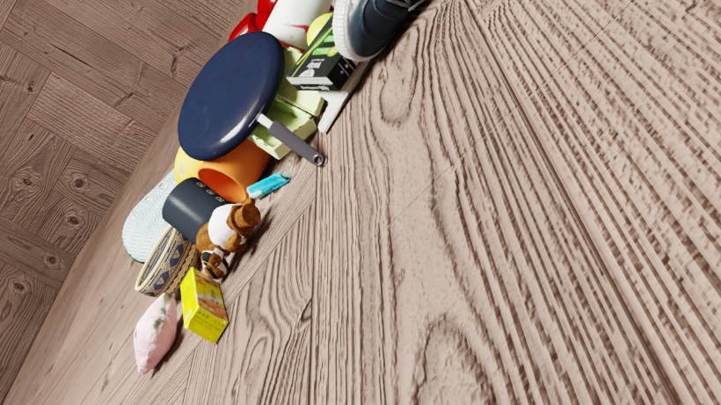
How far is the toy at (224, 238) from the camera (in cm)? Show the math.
Endpoints: (252, 199), (201, 270)
Physical size ~ 10.5 cm
Apparent size = sqrt((252 - 201)**2 + (270 - 199)**2) = 87 px
Focal length ~ 810 px
Distance = focal length * physical size / apparent size = 810 * 10.5 / 87 = 97.8 cm
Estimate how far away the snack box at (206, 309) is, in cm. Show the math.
Endpoints: (204, 273), (204, 339)
Physical size ~ 7.6 cm
Apparent size = 339 - 273 = 66 px
Distance = focal length * physical size / apparent size = 810 * 7.6 / 66 = 93.3 cm
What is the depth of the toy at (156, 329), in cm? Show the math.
Endpoints: (177, 303), (136, 365)
Physical size ~ 9.7 cm
Apparent size = sqrt((177 - 136)**2 + (365 - 303)**2) = 74 px
Distance = focal length * physical size / apparent size = 810 * 9.7 / 74 = 106.2 cm
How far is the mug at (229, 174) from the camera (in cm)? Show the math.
Endpoints: (253, 142), (214, 191)
Physical size ~ 8.6 cm
Apparent size = sqrt((253 - 214)**2 + (191 - 142)**2) = 63 px
Distance = focal length * physical size / apparent size = 810 * 8.6 / 63 = 110.6 cm
